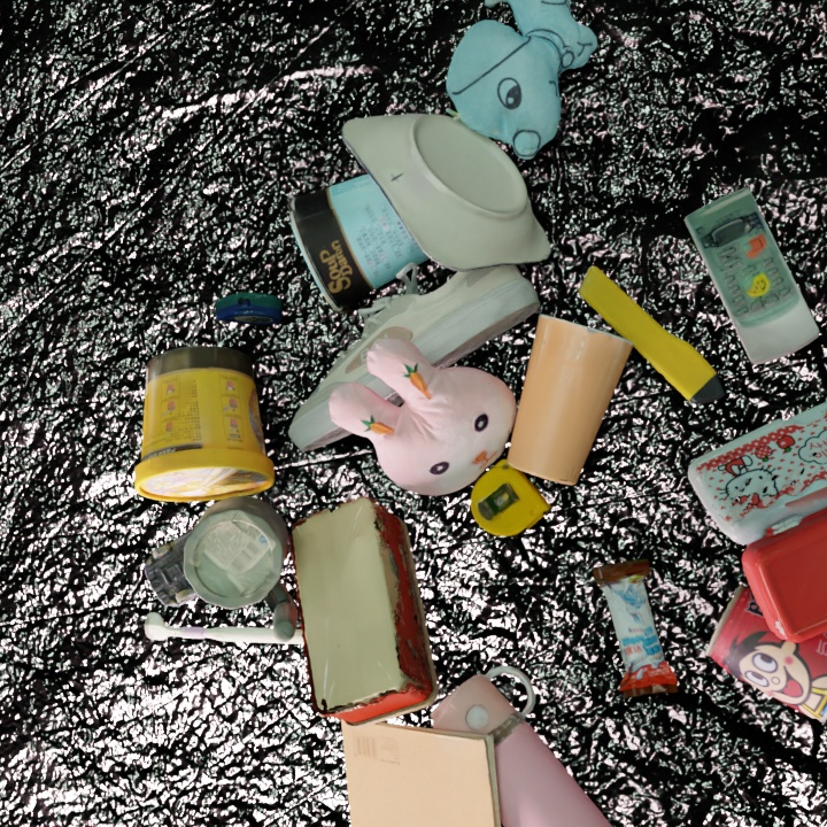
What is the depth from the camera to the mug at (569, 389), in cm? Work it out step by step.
Opposite edges: (587, 327), (542, 479)
Real span parallel to the image plane ~ 12.6 cm
Span in the image = sqrt((587 - 542)**2 + (479 - 327)**2) = 159 px
Focal length ~ 1050 px
Distance = focal length * real span / span in the image = 1050 * 12.6 / 159 = 83.2 cm
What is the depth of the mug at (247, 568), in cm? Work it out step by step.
Opposite edges: (272, 507), (273, 632)
Real span parallel to the image plane ~ 10.4 cm
Span in the image = sqrt((273 - 272)**2 + (632 - 507)**2) = 125 px
Distance = focal length * real span / span in the image = 1050 * 10.4 / 125 = 87.4 cm
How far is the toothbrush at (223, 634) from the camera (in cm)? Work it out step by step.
Opposite edges: (144, 625), (302, 644)
Real span parallel to the image plane ~ 14.1 cm
Span in the image = sqrt((302 - 144)**2 + (644 - 625)**2) = 159 px
Distance = focal length * real span / span in the image = 1050 * 14.1 / 159 = 93.1 cm
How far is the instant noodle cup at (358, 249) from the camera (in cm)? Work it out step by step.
Opposite edges: (294, 195), (365, 300)
Real span parallel to the image plane ~ 10.8 cm
Span in the image = sqrt((365 - 294)**2 + (300 - 195)**2) = 127 px
Distance = focal length * real span / span in the image = 1050 * 10.8 / 127 = 89.3 cm
